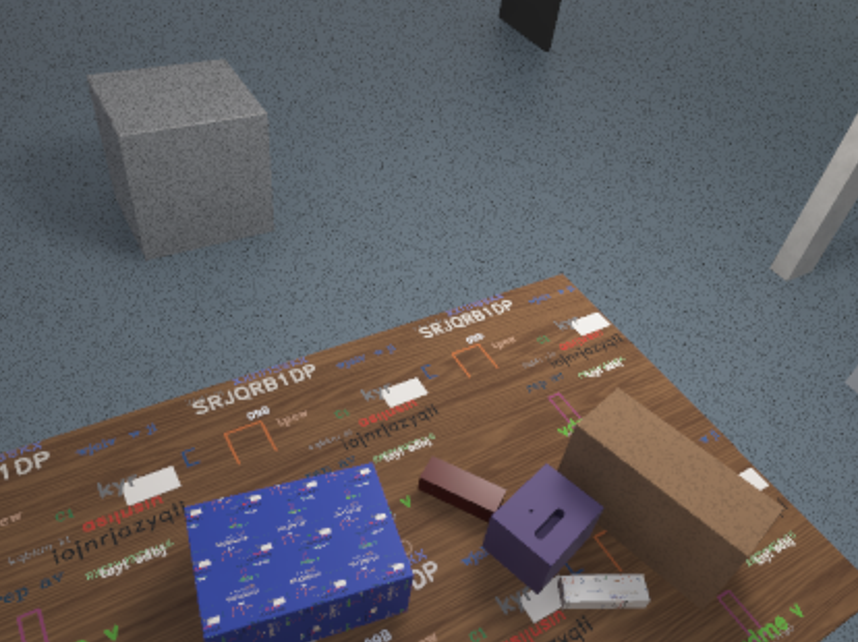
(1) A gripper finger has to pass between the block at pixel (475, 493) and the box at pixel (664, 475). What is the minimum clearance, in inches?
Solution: 3
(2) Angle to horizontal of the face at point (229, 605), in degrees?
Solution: 0
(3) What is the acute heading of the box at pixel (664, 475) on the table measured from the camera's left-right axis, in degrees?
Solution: 45
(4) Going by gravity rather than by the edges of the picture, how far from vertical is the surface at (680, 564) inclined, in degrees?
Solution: 0
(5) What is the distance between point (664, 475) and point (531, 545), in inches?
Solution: 7
